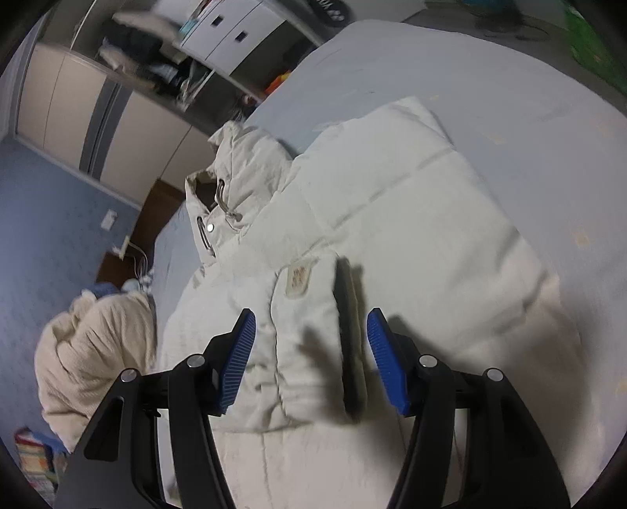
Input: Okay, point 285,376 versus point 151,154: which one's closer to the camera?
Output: Point 285,376.
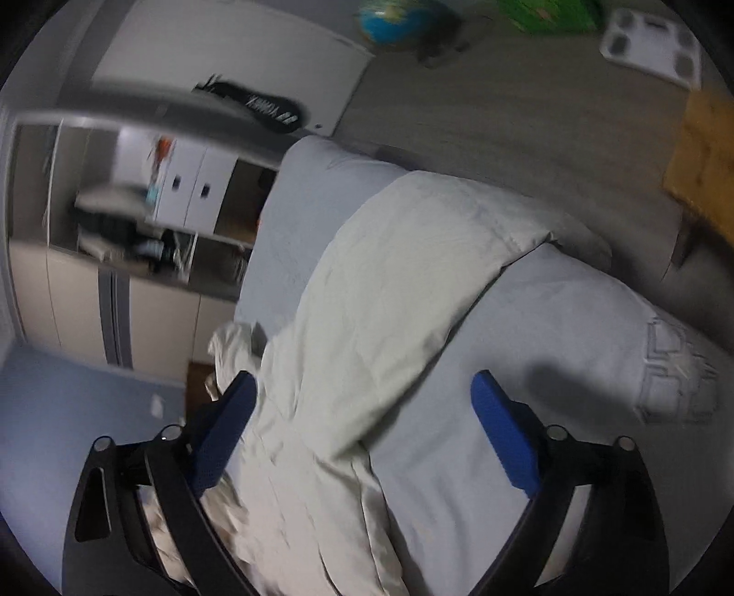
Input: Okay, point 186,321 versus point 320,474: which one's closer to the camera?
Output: Point 320,474.
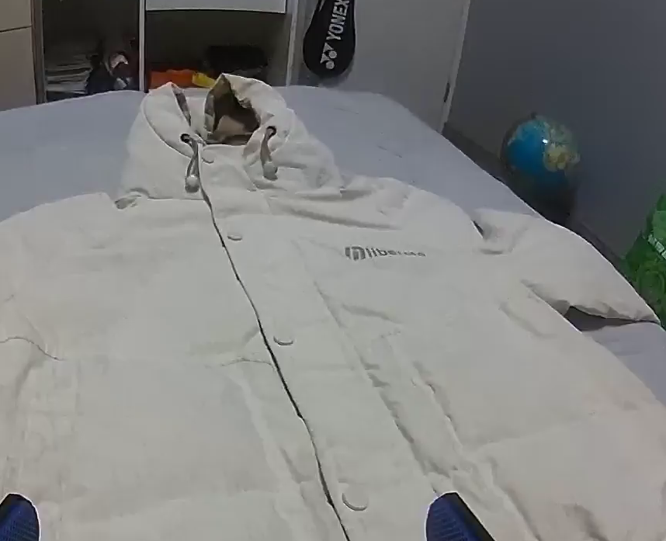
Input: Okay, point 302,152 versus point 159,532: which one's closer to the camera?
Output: Point 159,532.
